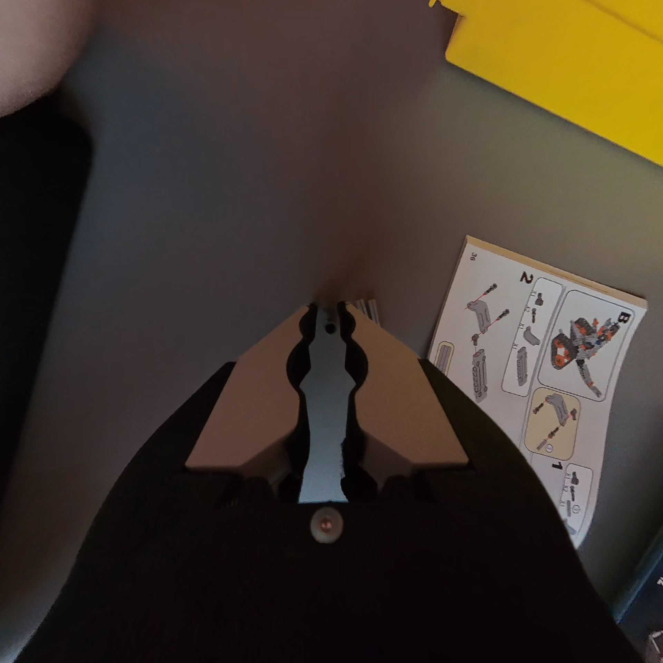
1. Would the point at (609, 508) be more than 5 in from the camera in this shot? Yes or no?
Yes
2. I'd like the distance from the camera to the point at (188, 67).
The camera depth at the point at (188, 67) is 5.3 in.
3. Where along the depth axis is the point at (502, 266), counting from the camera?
The estimated depth of the point at (502, 266) from the camera is 6.3 in.
